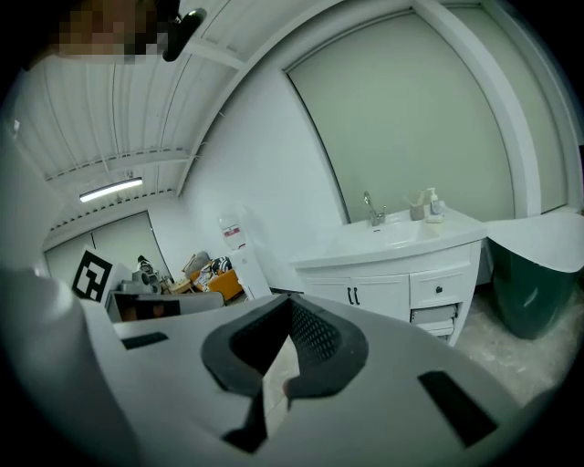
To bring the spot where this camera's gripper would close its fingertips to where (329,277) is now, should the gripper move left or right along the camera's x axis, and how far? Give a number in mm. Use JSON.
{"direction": "right", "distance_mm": 228}

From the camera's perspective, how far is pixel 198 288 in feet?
8.421

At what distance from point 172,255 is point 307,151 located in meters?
3.933

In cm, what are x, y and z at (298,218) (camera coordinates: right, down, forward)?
(7.8, -9.8, 131.9)

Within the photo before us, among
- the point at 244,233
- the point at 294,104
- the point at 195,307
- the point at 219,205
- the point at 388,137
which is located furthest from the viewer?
the point at 219,205

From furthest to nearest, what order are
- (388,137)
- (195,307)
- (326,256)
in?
1. (388,137)
2. (326,256)
3. (195,307)

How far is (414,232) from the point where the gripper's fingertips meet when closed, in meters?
0.981

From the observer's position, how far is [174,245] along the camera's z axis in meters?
2.985

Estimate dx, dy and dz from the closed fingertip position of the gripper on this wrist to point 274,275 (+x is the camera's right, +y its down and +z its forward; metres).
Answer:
(-0.220, 0.596, 1.714)

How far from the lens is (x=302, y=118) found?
98.9 cm

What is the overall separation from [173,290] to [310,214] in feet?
10.604

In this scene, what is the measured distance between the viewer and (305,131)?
1017 millimetres

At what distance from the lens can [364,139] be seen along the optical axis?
2.978 ft

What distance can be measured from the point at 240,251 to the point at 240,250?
0.046 feet

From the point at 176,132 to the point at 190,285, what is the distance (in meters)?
3.003

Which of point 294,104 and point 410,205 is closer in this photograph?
point 410,205

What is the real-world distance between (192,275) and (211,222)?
4.885 ft

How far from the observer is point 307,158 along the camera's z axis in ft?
3.573

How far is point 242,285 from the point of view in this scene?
1638mm

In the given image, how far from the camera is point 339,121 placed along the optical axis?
95.9 centimetres

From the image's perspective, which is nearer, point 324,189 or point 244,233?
point 324,189

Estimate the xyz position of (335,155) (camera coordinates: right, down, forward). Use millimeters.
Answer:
(388, -638, 1088)

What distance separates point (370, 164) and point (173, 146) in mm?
2960

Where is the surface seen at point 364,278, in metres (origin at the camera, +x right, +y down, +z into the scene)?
(0.370, 0.252, 0.621)

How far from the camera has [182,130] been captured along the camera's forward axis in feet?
5.082

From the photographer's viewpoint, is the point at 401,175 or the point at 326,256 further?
the point at 401,175

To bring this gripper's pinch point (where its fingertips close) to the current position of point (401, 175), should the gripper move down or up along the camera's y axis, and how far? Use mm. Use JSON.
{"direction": "up", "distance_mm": 456}
